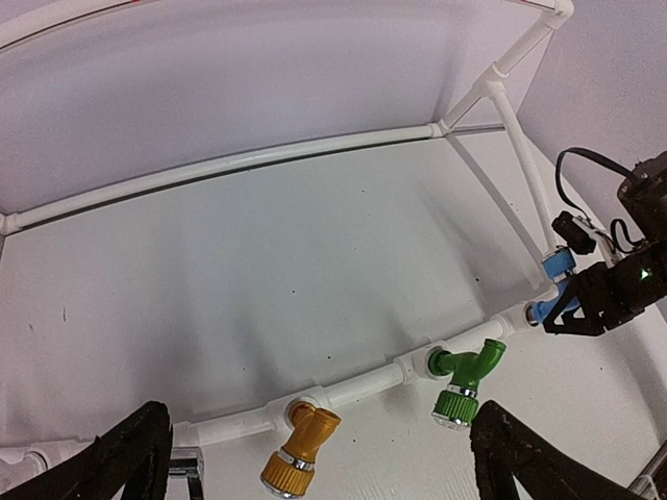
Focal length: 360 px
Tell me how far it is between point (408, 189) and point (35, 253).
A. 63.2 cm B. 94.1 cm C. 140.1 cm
A
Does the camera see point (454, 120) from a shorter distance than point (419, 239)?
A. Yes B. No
B
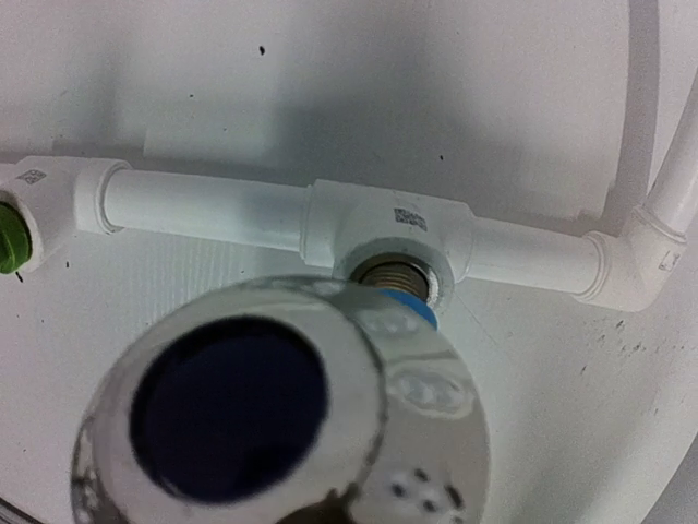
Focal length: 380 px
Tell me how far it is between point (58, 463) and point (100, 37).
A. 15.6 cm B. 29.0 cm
B
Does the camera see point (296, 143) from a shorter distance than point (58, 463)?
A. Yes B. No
A
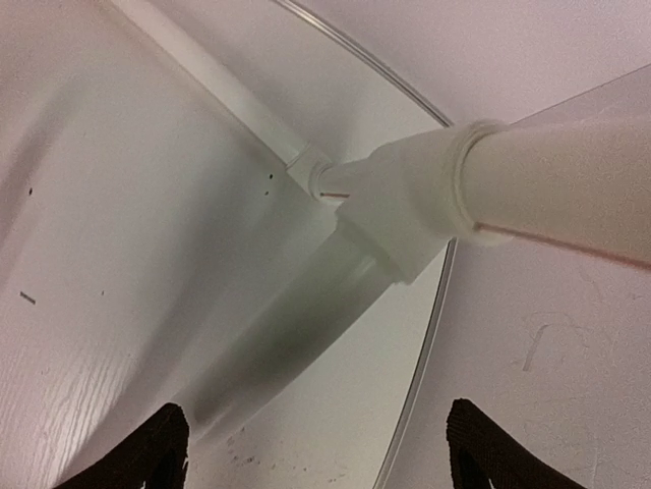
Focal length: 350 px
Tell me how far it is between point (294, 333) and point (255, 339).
1.3 cm
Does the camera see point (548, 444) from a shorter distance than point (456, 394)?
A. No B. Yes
B
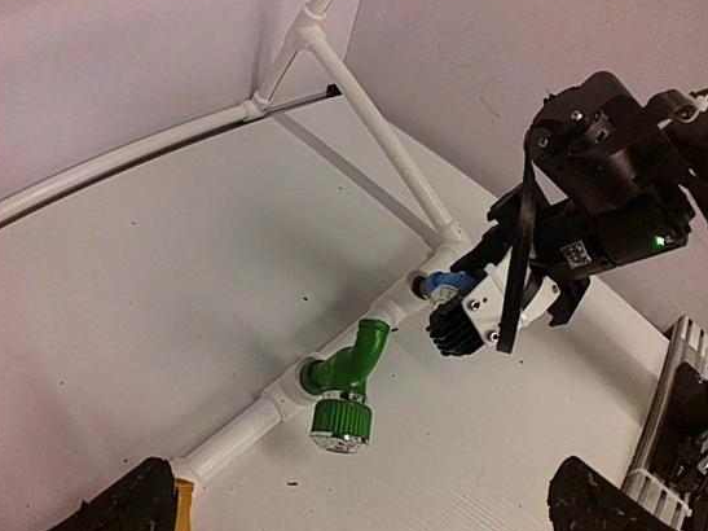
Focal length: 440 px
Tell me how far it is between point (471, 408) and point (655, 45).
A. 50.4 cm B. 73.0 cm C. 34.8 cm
A
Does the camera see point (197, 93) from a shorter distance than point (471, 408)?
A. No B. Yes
A
